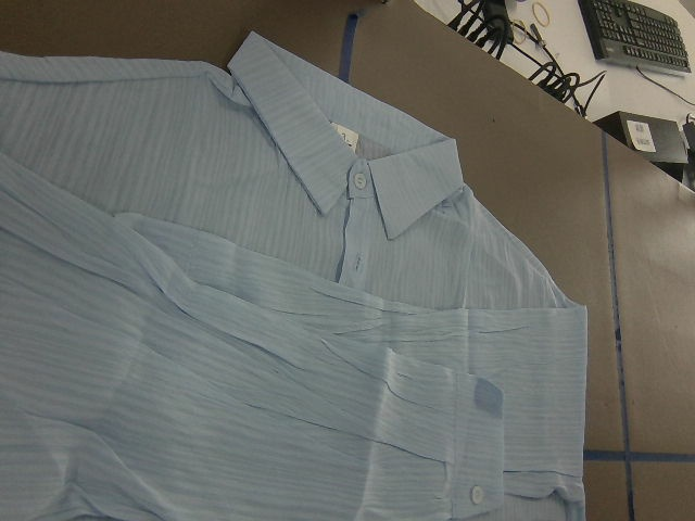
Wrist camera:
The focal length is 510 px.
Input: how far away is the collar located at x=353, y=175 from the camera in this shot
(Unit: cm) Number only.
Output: 39
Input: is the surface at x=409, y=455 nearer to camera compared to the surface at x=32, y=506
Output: No
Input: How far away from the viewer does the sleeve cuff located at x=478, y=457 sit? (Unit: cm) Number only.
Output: 41
